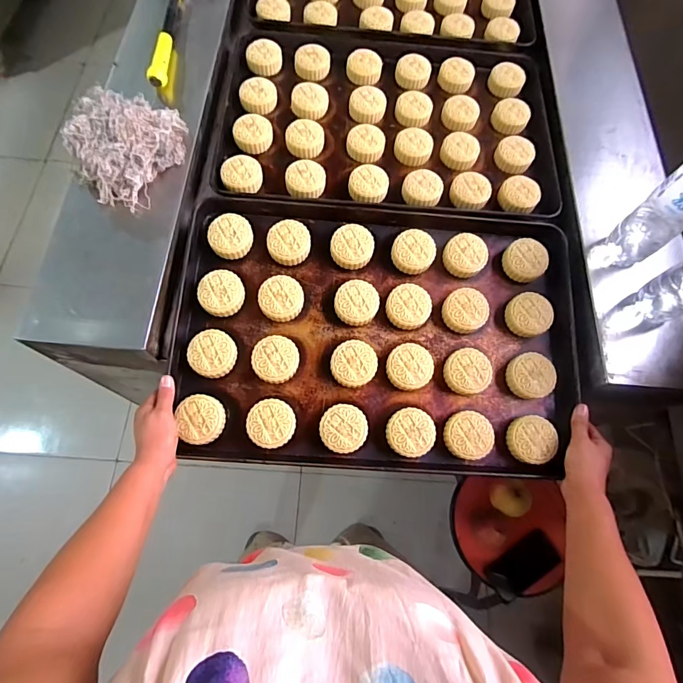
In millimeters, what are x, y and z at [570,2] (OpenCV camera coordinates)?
(488, -722, 879)

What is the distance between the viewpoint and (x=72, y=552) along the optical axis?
0.385 m

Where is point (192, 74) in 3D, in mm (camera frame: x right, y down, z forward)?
(-270, -485, 749)

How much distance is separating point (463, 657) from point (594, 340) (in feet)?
1.638

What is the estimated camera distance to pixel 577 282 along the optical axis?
650mm

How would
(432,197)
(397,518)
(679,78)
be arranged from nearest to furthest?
(432,197) → (397,518) → (679,78)

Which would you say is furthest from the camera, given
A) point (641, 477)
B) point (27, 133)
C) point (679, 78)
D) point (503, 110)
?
point (27, 133)

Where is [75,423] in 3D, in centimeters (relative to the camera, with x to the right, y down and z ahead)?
(-90.0, 27.8, 139.5)

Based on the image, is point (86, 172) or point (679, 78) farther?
point (679, 78)

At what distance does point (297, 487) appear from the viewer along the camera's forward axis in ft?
4.424

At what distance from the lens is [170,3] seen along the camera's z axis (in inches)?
31.63

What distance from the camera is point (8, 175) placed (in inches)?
65.49

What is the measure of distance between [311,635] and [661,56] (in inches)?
85.30

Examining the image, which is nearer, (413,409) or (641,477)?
(413,409)

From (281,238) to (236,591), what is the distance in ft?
1.562

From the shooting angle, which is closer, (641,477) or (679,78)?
(641,477)

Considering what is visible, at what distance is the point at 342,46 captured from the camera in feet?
2.693

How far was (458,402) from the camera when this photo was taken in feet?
2.037

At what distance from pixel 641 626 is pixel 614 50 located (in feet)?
3.254

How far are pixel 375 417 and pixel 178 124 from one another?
57.8 cm

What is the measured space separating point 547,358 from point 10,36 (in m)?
2.678

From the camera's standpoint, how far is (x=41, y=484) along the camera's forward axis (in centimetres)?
137.8

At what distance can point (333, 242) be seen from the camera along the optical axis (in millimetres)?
646
